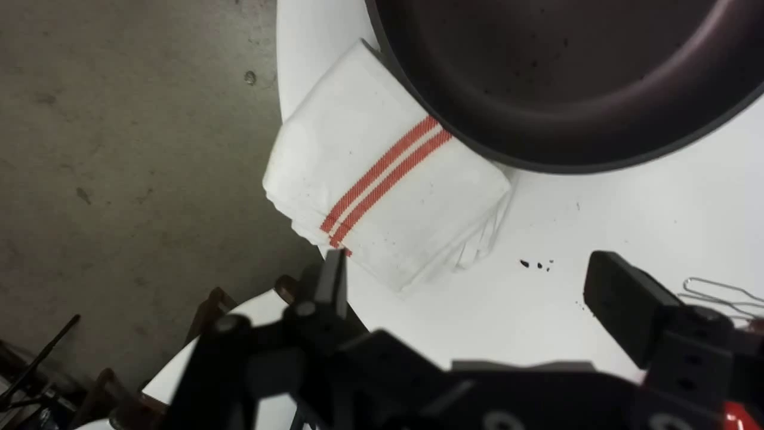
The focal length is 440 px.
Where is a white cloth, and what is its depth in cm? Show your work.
Location: (385, 192)
Endpoints: (299, 108), (468, 266)
Size in the image = √((468 - 299)² + (266 - 108)²) = 231 px
Real size ≈ 21.0 cm
Depth = focal length · real size / size in the image = 440 · 21.0 / 231 = 40.0 cm
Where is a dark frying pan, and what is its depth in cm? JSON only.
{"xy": [576, 85], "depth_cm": 36.2}
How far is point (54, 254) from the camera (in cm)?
138.8
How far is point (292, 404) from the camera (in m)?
1.077
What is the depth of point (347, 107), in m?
0.345
